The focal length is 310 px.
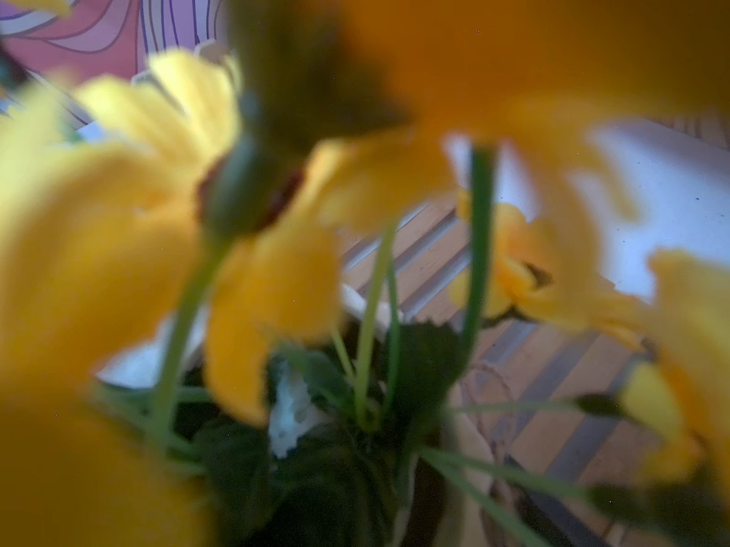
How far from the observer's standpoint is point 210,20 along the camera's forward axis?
51.0 cm

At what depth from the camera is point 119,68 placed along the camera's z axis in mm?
442

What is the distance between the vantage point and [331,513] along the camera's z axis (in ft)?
0.224

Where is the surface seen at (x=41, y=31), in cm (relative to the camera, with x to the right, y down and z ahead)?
(-43.9, -30.9, 35.5)

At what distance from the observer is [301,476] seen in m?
0.076

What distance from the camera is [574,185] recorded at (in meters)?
0.054

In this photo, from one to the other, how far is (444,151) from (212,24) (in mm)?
682

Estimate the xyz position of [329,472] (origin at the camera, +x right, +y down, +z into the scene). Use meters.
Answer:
(-0.010, 0.048, 0.079)

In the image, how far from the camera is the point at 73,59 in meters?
0.393

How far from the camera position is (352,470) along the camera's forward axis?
0.269 ft

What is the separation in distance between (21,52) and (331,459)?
2.025 feet

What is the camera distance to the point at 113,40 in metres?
0.419

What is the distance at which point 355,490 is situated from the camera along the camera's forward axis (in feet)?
0.245

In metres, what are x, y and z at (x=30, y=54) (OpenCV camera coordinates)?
(-0.457, -0.282, 0.356)
